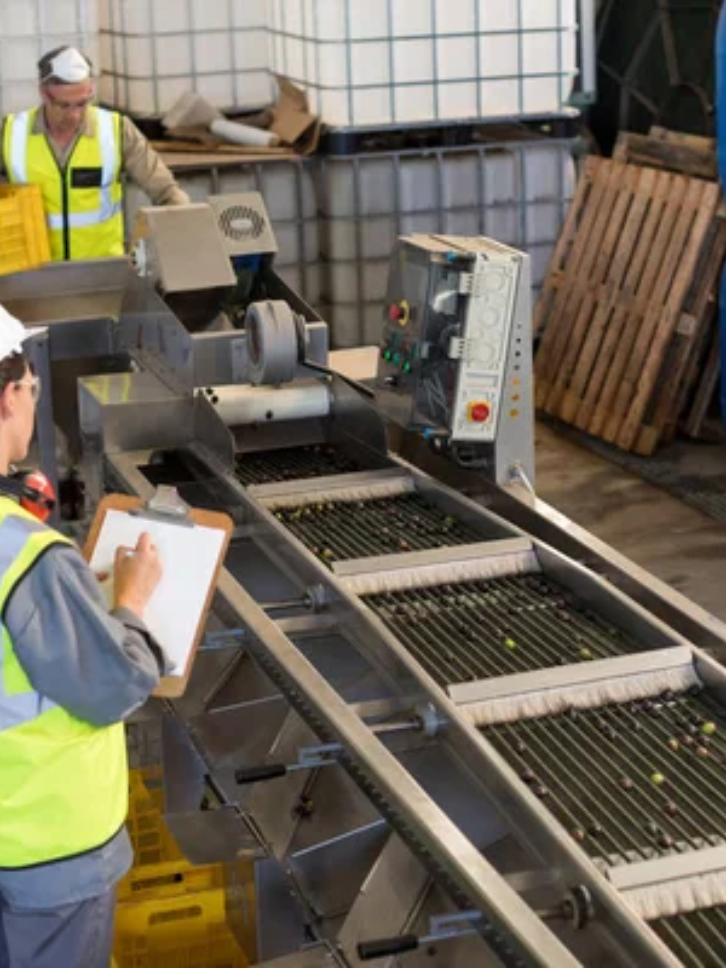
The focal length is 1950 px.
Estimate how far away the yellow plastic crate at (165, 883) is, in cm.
435.2
